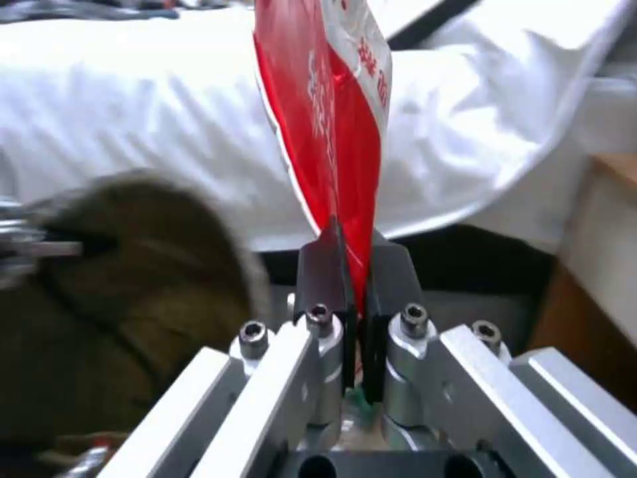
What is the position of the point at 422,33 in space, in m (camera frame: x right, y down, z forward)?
(0.175, -0.261, 0.546)

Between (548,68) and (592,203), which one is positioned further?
(592,203)

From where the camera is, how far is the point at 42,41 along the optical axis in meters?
0.551

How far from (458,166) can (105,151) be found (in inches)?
22.40

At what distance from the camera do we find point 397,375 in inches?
3.65

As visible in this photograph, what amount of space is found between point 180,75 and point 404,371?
1.829 feet

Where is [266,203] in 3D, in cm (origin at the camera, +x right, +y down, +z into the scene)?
(-8.8, -4.4, 54.4)

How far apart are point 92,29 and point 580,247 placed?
0.927 m

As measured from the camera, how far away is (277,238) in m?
0.558

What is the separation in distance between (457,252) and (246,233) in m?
0.398

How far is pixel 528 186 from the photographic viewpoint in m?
0.557

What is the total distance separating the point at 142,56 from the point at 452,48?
515 millimetres

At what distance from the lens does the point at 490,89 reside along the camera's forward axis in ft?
1.598

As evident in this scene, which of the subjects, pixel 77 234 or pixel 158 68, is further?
pixel 158 68

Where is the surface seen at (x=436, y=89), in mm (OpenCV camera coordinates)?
(181, -173, 498)

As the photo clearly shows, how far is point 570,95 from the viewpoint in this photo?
1.439 feet

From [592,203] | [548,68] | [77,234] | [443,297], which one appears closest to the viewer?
[77,234]

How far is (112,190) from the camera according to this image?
0.898 ft

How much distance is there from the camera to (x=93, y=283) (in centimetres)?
31.2

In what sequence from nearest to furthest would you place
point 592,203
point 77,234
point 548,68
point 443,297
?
point 77,234 → point 548,68 → point 592,203 → point 443,297

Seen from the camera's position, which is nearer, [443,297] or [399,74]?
[399,74]

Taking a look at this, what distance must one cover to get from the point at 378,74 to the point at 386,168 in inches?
15.97

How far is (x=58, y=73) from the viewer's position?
529 millimetres
